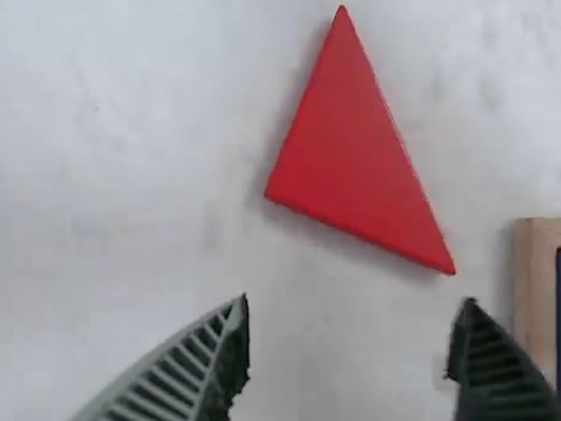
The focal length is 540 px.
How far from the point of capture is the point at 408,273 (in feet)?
0.551

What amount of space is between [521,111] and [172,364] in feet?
0.440

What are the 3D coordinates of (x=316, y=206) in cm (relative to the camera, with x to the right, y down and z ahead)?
(1.1, -0.1, 16.4)

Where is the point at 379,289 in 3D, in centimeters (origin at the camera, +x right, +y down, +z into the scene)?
(3.0, 2.4, 16.6)

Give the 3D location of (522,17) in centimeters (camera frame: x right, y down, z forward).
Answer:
(7.6, -6.1, 17.3)

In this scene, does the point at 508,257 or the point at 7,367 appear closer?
the point at 7,367

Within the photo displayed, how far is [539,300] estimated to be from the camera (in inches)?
6.83

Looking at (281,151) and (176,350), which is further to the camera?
(281,151)

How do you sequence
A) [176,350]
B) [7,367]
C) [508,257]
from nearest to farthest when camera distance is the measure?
[176,350] → [7,367] → [508,257]

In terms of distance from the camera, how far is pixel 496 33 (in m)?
0.172

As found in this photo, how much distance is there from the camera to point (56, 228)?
154 millimetres

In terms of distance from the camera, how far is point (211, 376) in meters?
0.102

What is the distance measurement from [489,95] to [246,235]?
0.088 m

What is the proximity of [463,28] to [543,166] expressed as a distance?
5.0 centimetres

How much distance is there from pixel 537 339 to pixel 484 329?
0.215ft

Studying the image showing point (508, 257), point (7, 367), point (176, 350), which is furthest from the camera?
point (508, 257)

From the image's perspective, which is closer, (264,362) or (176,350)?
(176,350)

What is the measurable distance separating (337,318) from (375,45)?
8.5cm

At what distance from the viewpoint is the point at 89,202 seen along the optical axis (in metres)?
0.155

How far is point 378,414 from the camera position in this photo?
166mm

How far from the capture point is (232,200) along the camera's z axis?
161 mm

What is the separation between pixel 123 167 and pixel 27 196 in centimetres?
2.8

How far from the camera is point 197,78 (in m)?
0.160
